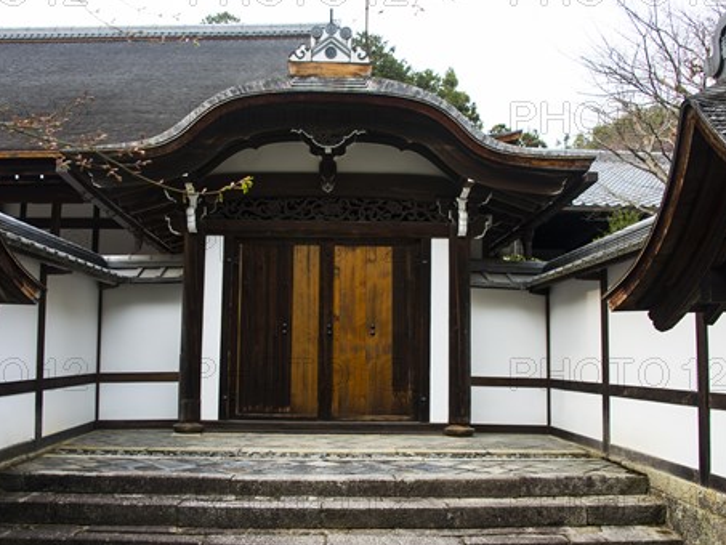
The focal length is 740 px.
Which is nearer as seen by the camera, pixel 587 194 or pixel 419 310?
pixel 419 310

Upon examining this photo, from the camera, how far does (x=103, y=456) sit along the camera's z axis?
6.91 m

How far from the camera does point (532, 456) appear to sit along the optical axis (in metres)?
7.18

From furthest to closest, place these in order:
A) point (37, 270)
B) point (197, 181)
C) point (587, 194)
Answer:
point (587, 194) → point (197, 181) → point (37, 270)

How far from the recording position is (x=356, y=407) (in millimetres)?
8536

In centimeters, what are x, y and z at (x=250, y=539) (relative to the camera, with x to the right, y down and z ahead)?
(-82, 196, 538)

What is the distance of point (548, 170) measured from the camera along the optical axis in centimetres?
782

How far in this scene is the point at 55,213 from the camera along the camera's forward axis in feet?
32.8

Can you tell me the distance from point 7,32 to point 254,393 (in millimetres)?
13873

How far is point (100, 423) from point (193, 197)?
3082 mm

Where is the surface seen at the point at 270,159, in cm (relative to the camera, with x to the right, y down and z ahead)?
(-108, -131, 861)

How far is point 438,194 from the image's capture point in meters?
8.59

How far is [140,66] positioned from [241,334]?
9282mm

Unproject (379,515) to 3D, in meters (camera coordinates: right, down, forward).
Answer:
(0.12, 1.87, 5.66)

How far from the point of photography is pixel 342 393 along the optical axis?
855cm

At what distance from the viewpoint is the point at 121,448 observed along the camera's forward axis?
7.33 meters

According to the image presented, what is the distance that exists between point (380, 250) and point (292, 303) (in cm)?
120

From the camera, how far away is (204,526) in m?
5.61

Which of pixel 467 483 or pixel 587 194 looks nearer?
pixel 467 483

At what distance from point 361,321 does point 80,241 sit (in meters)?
4.43

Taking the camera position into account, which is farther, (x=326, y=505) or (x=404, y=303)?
(x=404, y=303)

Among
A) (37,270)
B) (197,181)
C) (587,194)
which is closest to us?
(37,270)

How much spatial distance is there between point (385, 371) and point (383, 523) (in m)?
3.04
